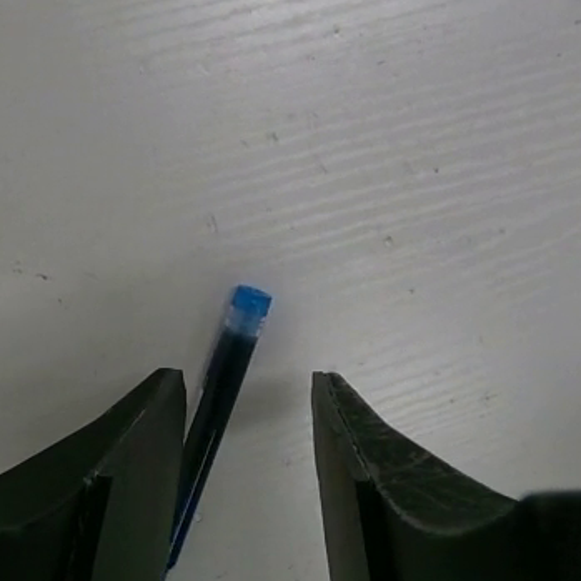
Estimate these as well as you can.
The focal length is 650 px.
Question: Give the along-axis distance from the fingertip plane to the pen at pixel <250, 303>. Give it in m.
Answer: Around 0.024 m.

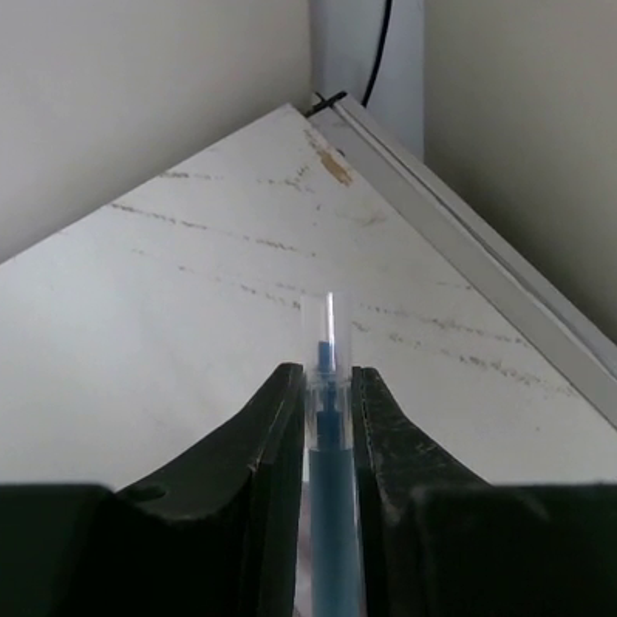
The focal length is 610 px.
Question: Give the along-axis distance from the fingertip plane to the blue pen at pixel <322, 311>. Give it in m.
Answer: Around 0.122 m.

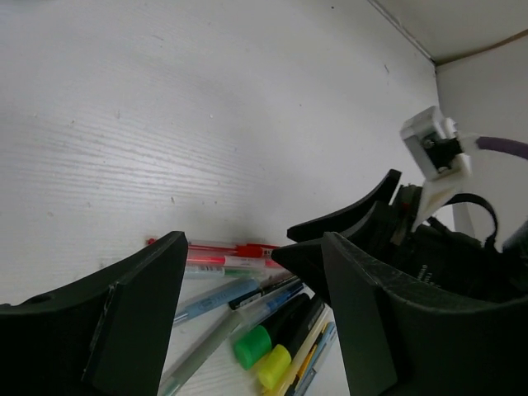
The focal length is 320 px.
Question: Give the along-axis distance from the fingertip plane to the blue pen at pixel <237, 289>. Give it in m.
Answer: Around 0.045 m.

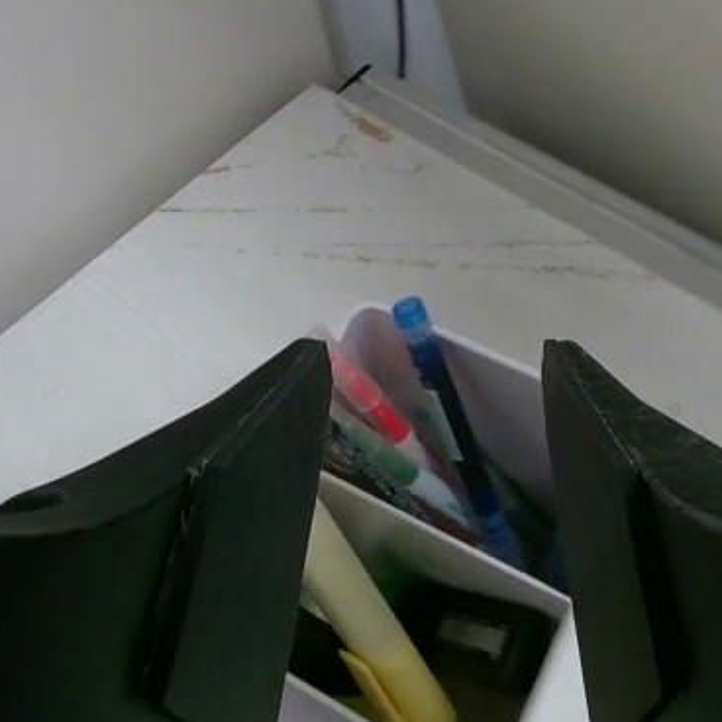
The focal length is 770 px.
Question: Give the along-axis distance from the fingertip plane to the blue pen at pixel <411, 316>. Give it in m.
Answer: Around 0.045 m.

